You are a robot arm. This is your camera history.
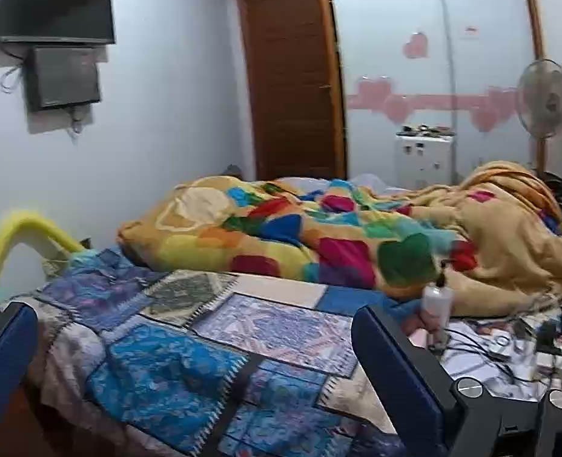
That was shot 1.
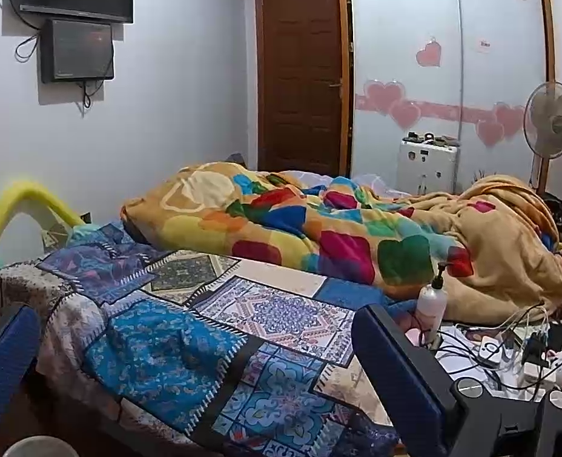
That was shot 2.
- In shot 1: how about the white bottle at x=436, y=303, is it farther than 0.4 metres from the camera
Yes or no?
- yes
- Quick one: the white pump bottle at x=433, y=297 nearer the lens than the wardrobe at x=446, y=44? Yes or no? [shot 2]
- yes
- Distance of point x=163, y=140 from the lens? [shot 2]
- Looking through the camera, point x=163, y=140 is about 2.22 metres away.
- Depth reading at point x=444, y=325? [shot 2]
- Relative to the camera, point x=444, y=325 sits at a depth of 0.83 metres.
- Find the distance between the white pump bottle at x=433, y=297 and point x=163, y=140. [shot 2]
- The direct distance between the white pump bottle at x=433, y=297 and point x=163, y=140 works out to 1.94 metres.
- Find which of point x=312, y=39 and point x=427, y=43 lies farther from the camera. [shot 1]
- Of point x=312, y=39 and point x=427, y=43, the more distant from the viewpoint is point x=312, y=39.
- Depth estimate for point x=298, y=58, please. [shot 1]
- The distance between the lens and point x=298, y=58 is 2.98 metres.
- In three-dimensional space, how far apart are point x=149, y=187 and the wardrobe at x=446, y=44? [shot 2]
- The actual distance between point x=149, y=187 and the wardrobe at x=446, y=44 is close to 2.18 metres.
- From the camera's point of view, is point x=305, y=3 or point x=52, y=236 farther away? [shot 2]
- Measured from the camera, the farther of point x=52, y=236 and point x=305, y=3 is point x=305, y=3.
